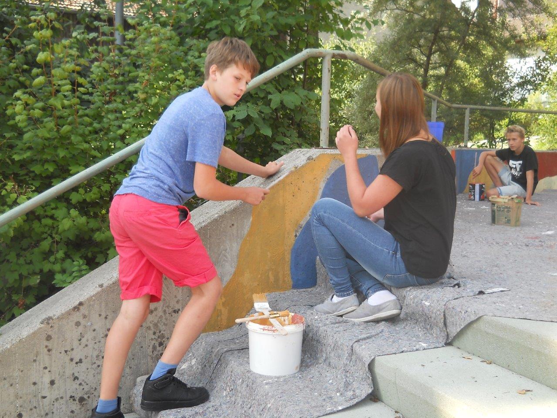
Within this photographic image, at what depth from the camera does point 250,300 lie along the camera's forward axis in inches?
117

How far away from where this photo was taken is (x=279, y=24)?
4.27 meters

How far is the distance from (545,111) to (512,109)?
477 mm

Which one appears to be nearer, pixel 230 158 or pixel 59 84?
pixel 230 158

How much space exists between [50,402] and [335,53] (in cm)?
249

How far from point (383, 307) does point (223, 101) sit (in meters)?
1.19

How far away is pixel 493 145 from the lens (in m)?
10.3

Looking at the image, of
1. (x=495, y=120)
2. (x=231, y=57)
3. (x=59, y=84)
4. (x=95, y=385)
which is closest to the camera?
(x=231, y=57)

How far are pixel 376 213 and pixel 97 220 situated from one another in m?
2.07

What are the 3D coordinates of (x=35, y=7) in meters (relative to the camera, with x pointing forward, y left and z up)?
(4.27, 1.95, 1.61)

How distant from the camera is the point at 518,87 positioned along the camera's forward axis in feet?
39.2

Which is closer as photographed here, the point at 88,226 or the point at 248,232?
the point at 248,232

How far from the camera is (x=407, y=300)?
8.21ft

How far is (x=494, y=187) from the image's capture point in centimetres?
656

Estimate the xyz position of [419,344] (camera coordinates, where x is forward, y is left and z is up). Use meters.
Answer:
(2.29, -0.60, -0.58)

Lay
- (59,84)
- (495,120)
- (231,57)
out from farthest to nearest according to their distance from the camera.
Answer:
(495,120), (59,84), (231,57)

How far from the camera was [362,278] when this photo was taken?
8.78ft

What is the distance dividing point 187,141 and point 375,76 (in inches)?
384

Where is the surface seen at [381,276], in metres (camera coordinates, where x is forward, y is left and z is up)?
(2.54, -0.49, -0.32)

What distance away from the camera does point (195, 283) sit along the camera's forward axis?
2299mm

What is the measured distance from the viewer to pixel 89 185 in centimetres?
385

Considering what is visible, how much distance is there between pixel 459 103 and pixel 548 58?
2.99 m
